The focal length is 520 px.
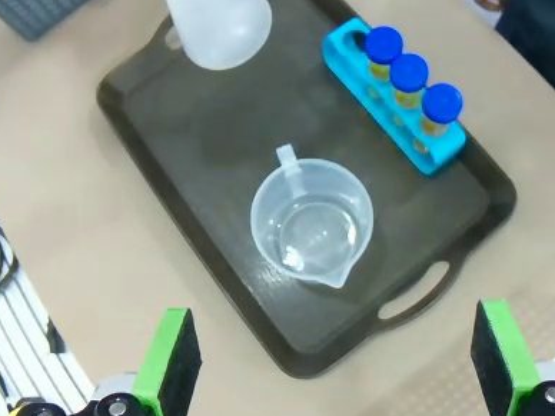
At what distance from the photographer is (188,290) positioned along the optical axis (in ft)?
1.707

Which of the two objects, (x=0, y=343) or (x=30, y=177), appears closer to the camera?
(x=30, y=177)

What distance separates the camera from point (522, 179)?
502 mm

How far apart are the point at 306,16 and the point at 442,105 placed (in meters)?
0.238

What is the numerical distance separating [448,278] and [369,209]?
0.119 m

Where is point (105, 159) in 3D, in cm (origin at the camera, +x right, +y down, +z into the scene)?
(-19.5, -5.2, 56.3)

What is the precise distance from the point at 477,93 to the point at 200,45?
30.6cm

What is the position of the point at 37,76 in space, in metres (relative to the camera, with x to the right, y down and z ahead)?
(-0.310, -0.161, 0.601)

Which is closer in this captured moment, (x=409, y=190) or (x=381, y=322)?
(x=381, y=322)

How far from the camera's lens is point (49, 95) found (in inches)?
23.32

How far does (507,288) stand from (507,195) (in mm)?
94

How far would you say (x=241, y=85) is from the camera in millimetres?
559

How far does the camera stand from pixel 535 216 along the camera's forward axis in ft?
1.613

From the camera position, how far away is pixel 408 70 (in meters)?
0.418

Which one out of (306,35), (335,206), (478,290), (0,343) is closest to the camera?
(335,206)

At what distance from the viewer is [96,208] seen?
551 millimetres

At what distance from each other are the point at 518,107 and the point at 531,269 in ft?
0.587

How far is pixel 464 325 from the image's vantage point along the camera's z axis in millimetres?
478

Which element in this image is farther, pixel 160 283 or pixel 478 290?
pixel 160 283

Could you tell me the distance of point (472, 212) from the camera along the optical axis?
0.498 m

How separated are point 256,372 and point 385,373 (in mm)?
125

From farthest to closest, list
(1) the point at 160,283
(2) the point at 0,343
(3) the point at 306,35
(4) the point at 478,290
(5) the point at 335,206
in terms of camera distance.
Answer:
(2) the point at 0,343 → (3) the point at 306,35 → (1) the point at 160,283 → (4) the point at 478,290 → (5) the point at 335,206

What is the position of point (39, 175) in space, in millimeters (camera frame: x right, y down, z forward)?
(-282, -34, 569)
